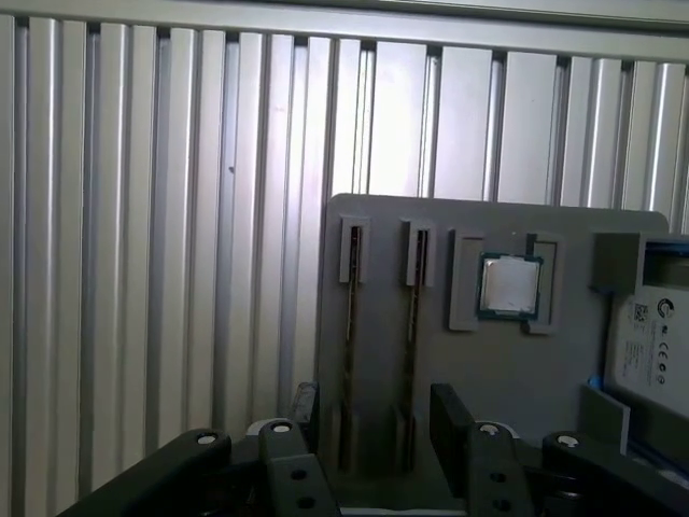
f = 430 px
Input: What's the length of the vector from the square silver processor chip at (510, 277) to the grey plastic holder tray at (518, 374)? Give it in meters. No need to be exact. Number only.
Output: 0.06
